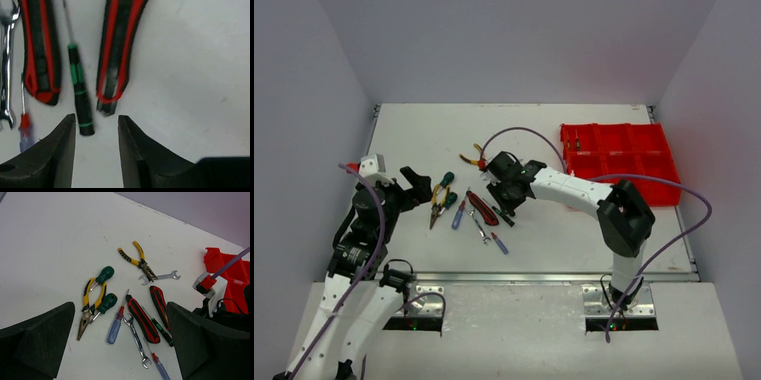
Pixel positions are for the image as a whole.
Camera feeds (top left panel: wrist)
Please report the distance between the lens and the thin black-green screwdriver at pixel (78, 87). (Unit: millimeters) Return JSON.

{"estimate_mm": 257}

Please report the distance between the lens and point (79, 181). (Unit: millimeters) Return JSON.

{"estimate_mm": 303}

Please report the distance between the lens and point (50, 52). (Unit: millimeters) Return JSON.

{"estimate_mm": 241}

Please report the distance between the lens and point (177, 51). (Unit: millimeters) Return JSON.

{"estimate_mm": 257}

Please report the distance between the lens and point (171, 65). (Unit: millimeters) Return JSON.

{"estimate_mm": 261}

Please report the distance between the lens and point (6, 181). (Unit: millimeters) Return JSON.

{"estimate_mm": 43}

